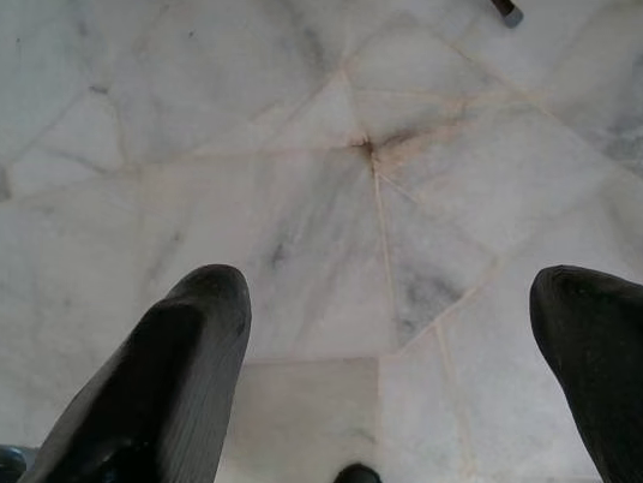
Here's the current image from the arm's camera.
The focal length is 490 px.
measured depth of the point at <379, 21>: 83 centimetres
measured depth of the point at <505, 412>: 64 centimetres
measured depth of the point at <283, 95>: 82 centimetres
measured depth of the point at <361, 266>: 71 centimetres
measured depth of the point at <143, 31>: 88 centimetres
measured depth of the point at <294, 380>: 68 centimetres
